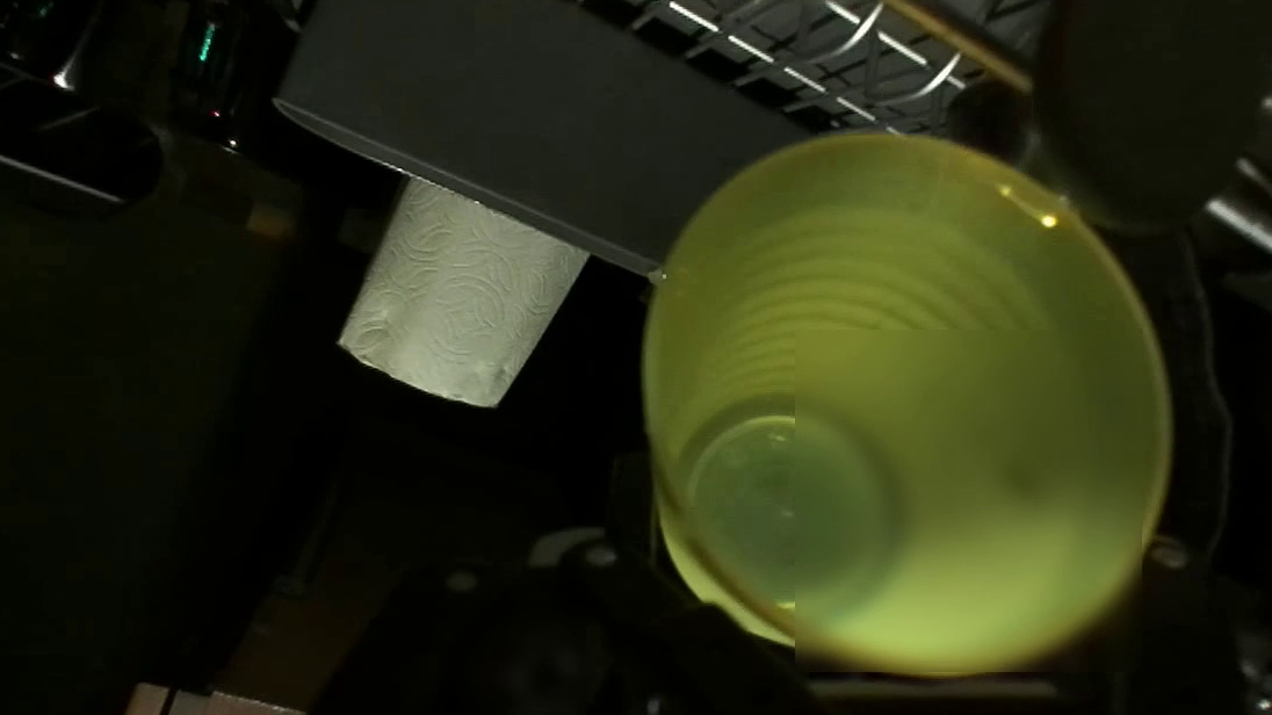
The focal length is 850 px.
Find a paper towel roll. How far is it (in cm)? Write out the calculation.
Pixel: (471, 274)
Edges: (372, 262), (540, 337)
Span in pixels = sqrt((540 - 372)^2 + (337 - 262)^2) = 184 px
Physical span ≈ 12.8 cm
Distance from the camera = focal length * physical span / span in pixels = 850 * 12.8 / 184 = 59.1 cm
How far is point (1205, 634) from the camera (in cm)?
9.6
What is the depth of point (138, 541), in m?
1.371
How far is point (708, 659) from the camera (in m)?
0.091
